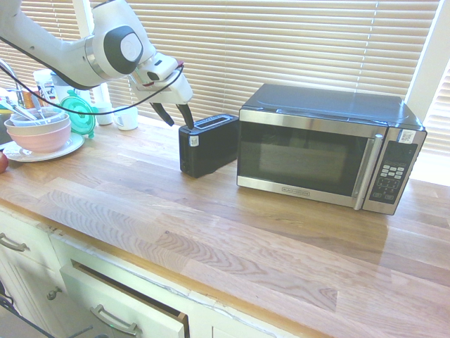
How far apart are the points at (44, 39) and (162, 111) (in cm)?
32.9
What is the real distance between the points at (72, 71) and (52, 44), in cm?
5.7
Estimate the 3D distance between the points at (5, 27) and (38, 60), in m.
0.10
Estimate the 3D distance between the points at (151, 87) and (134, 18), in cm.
16.5
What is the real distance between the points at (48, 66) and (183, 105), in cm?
29.9
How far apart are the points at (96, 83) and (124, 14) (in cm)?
15.3
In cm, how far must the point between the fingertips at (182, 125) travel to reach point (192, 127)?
4.9
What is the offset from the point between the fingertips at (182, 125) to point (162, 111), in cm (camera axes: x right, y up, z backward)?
-5.4, 3.8, 1.6
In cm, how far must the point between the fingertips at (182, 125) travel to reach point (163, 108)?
7.2
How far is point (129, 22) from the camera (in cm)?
57.9
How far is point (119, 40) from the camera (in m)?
0.53
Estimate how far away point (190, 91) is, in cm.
67.8
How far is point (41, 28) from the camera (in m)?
0.52
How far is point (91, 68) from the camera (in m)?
0.55
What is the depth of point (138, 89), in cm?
75.4
